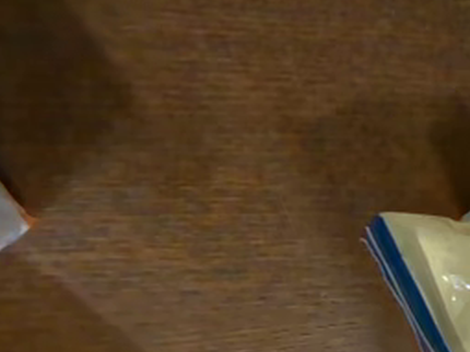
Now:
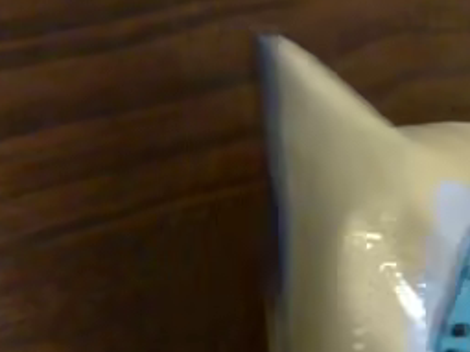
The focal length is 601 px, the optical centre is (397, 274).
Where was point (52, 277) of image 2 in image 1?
[453, 22]
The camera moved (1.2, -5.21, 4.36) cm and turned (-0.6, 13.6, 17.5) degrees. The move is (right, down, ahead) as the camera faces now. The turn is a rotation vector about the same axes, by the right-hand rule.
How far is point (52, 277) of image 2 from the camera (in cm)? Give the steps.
Match in image 1: (453, 22)
Lens distortion: small
Without the rotation = (453, 22) rotated by (0.6, -13.6, -17.5) degrees = (230, 26)
Shift in y = 26 - 277 = -251 px
Pixels from centre = 26 - 274 = -248 px
Depth = (focal length × move down - pixels from centre × move ahead) / shift = (601 × (-5.21) - (-248) × 4.36) / (-251) = (-3131.21 - (-1081.28)) / (-251) = -2049.93 / (-251) = 8.2 cm
